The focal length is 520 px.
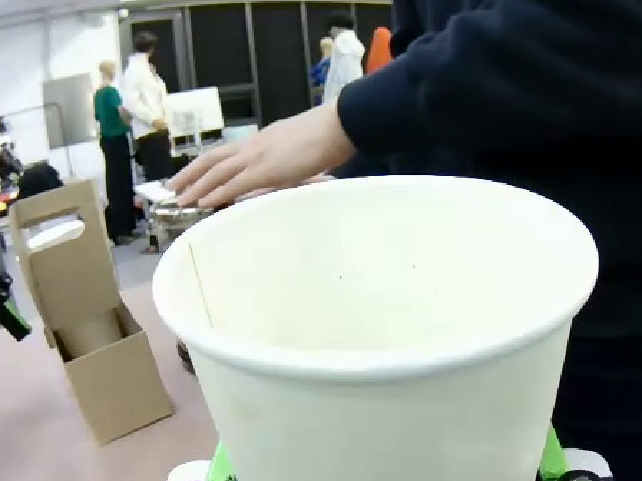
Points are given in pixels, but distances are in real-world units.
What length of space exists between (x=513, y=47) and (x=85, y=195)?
1.353 ft

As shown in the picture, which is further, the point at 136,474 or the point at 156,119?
the point at 156,119

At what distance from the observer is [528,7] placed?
0.263m

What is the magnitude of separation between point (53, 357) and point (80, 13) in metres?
6.210

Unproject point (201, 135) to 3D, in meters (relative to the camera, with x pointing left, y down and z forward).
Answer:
(1.232, -1.084, 5.208)

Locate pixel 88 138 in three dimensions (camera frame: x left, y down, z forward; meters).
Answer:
(2.826, -1.266, 5.840)

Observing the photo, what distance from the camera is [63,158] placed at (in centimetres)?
572.4

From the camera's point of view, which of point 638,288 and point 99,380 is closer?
point 638,288

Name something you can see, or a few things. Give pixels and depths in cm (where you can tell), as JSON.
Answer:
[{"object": "carrier", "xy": [93, 311], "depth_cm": 51.1}, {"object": "cup", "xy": [380, 354]}]

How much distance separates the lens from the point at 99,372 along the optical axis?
0.428 meters

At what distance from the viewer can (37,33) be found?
17.151 ft

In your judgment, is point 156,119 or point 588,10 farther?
point 156,119

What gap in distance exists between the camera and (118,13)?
564.2 centimetres

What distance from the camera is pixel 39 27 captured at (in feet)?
17.130

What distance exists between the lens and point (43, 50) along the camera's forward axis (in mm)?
5321

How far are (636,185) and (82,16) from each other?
663.2 cm

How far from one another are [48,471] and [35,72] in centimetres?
624.4

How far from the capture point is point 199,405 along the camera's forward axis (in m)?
0.489
